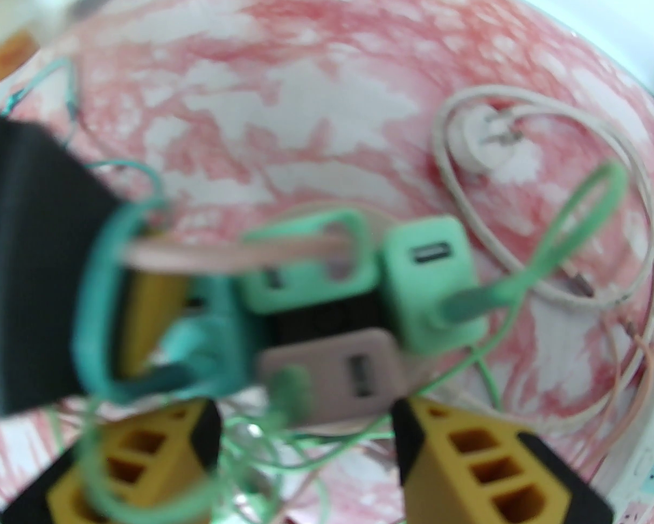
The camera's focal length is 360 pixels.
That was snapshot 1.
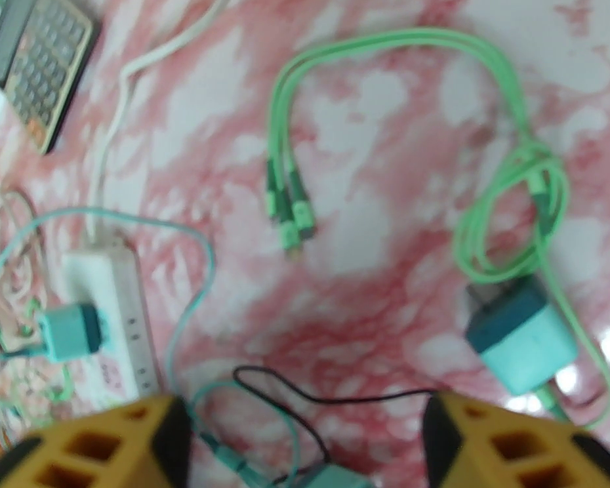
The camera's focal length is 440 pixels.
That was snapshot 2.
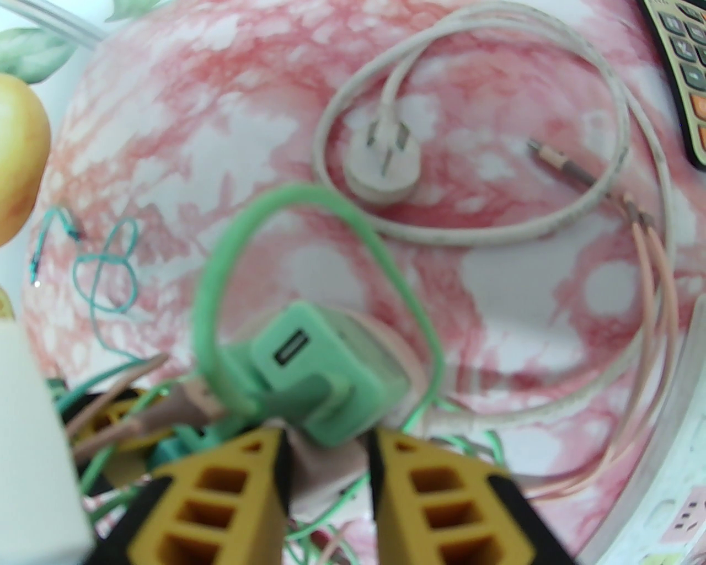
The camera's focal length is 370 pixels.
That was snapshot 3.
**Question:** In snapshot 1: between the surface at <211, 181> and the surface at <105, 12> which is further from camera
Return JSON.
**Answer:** {"value": "surface at <105, 12>"}

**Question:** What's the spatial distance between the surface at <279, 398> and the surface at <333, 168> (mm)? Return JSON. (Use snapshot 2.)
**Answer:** {"value_mm": 151}

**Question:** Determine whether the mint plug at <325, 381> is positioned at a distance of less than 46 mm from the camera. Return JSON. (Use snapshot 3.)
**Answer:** {"value": false}

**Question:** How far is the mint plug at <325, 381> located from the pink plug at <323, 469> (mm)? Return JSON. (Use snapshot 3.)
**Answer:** {"value_mm": 31}

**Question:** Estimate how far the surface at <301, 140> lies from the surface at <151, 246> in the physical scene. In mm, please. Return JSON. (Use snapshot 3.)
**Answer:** {"value_mm": 137}

